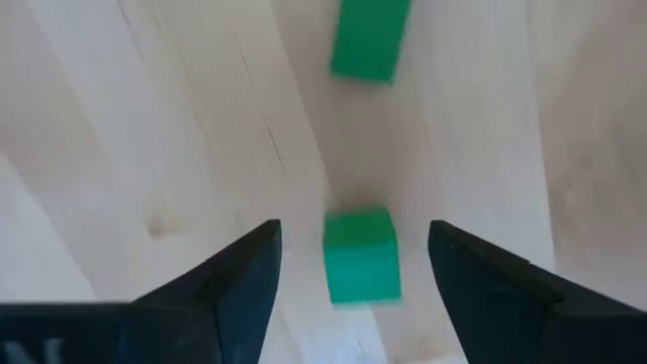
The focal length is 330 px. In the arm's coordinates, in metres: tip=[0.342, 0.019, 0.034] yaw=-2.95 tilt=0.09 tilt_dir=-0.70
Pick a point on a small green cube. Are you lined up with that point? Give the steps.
Small green cube: at (360, 255)
Spot straight below the gripper: (350, 190)
Offset right in the picture ≈ 0.002 m
Offset up in the picture ≈ -0.014 m
Picture right, in the arm's axes = (cos(yaw), sin(yaw)) = (cos(-2.95), sin(-2.95)) = (-0.982, -0.190)
Picture up, in the arm's axes = (-sin(yaw), cos(yaw)) = (0.190, -0.982)
Move = offset right × picture right + offset up × picture up = 0.002 × (-0.982, -0.190) + (-0.014) × (0.190, -0.982) = (-0.005, 0.013) m
Goal = tip + move = (0.342, 0.019) + (-0.005, 0.013) = (0.337, 0.032) m
Length of the move = √((-0.005)² + 0.013²) = 0.014 m
Lined up (within 0.02 m)? 0.014 < 0.02, so yes
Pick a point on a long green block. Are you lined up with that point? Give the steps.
Long green block: at (369, 39)
Spot straight below the gripper: (350, 190)
Offset right in the picture ≈ 0.005 m
Offset up in the picture ≈ 0.064 m
Picture right, in the arm's axes = (cos(yaw), sin(yaw)) = (cos(-2.95), sin(-2.95)) = (-0.982, -0.190)
Picture up, in the arm's axes = (-sin(yaw), cos(yaw)) = (0.190, -0.982)
Move = offset right × picture right + offset up × picture up = 0.005 × (-0.982, -0.190) + 0.064 × (0.190, -0.982) = (0.007, -0.064) m
Goal = tip + move = (0.342, 0.019) + (0.007, -0.064) = (0.349, -0.045) m
Length of the move = √(0.007² + (-0.064)²) = 0.064 m
Lined up (within 0.02 m)? 0.064 ≥ 0.02, so no
